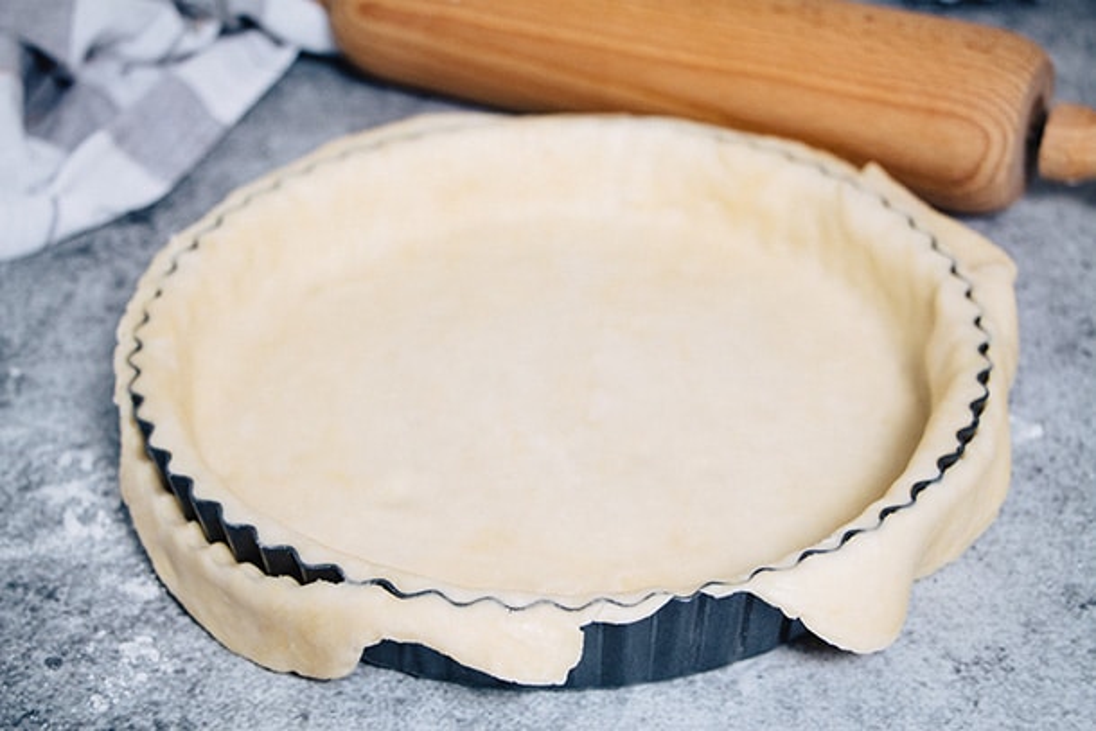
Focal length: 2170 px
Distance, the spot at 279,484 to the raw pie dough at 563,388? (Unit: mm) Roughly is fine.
about 94 mm
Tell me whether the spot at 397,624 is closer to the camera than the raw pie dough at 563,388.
yes
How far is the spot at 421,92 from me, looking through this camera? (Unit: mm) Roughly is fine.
about 864 mm
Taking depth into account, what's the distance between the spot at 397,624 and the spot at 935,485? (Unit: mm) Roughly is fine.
about 147 mm
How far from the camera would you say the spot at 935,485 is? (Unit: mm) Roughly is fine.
about 575 mm
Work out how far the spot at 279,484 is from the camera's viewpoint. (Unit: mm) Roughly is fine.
about 627 mm
